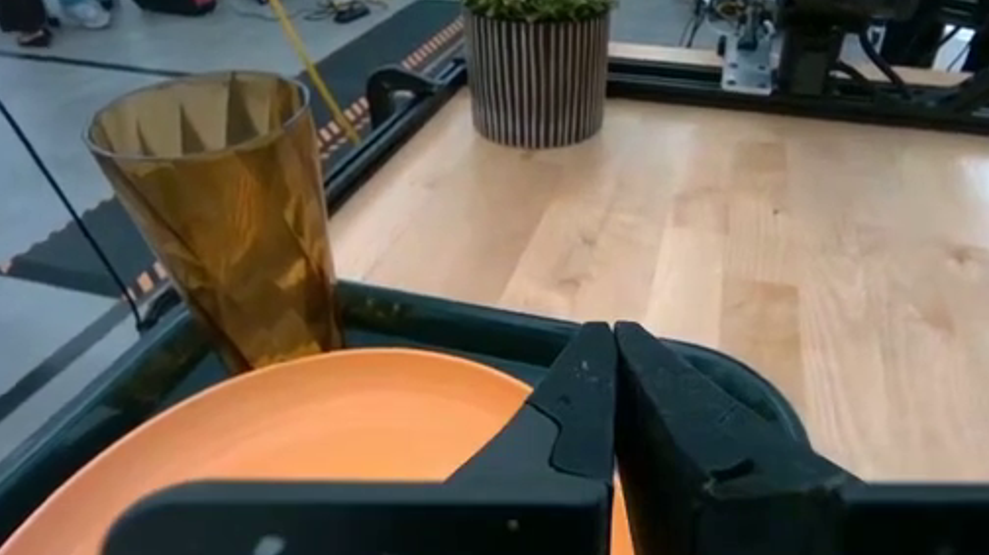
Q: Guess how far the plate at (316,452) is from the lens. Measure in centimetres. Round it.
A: It's 30 centimetres away.
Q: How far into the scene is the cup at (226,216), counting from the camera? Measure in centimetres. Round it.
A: Roughly 26 centimetres.
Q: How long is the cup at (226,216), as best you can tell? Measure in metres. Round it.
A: I'd say 0.14 metres.
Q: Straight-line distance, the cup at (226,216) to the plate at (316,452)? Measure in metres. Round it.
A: I'd say 0.12 metres.
